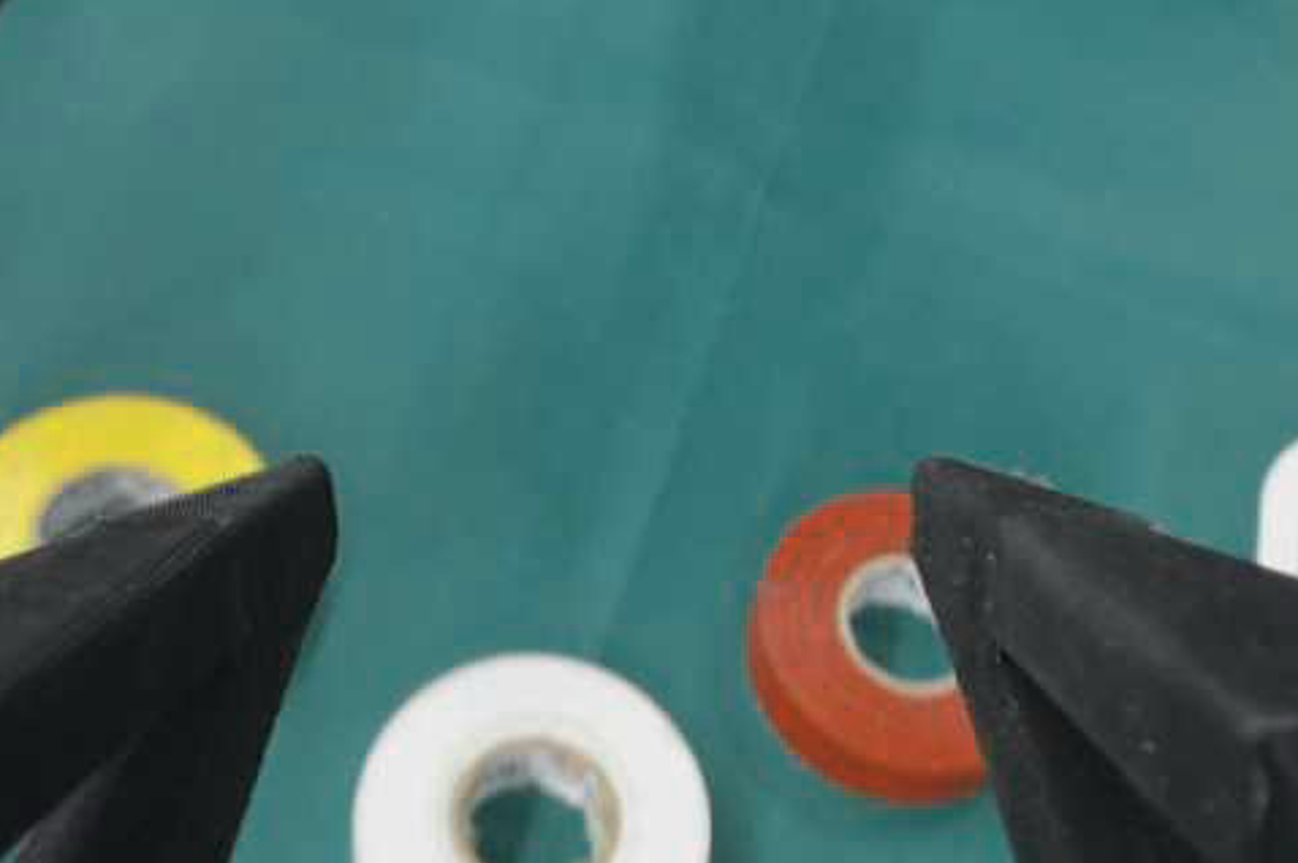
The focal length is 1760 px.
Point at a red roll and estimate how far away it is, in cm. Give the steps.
Pixel: (878, 734)
Endpoints: (810, 514), (891, 802)
Span in the image = √((891 - 810)² + (802 - 514)²) = 299 px
Real span ≈ 7.0 cm
Depth = focal length · real span / span in the image = 1760 · 7.0 / 299 = 41.2 cm
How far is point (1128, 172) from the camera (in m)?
0.534
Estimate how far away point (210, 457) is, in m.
0.408
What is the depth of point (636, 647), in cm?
41.4
